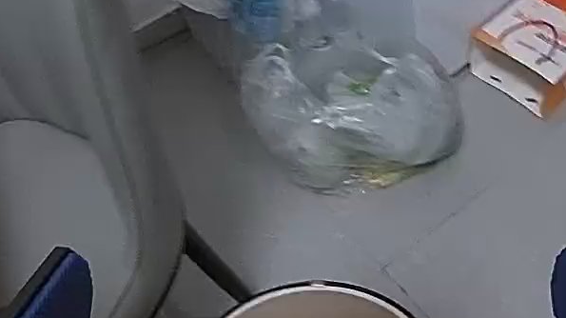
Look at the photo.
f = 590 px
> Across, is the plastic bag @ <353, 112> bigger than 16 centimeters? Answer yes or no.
Yes
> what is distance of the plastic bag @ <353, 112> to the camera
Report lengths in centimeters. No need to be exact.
Approximately 95 centimeters
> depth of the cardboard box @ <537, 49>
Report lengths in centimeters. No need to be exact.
Approximately 109 centimeters
